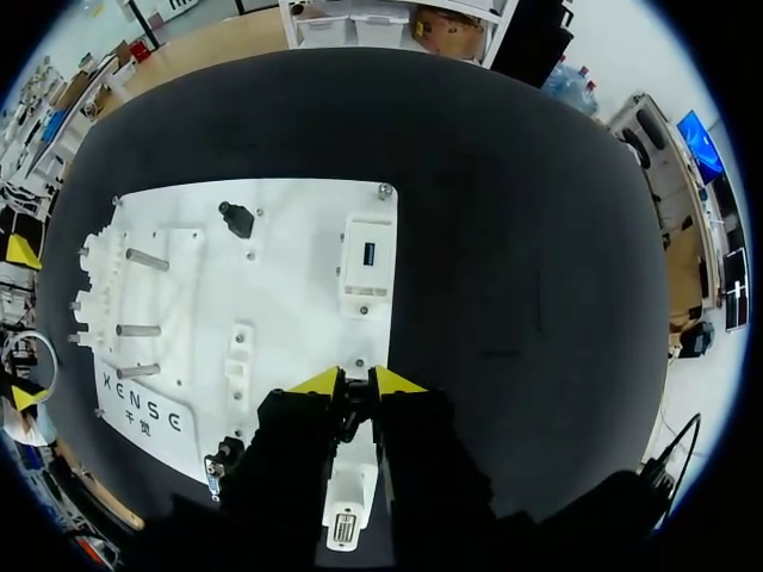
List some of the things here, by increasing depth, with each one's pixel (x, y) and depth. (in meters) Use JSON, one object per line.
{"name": "white plastic connector", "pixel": [366, 272], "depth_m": 0.132}
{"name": "white plastic board", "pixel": [246, 306], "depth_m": 0.148}

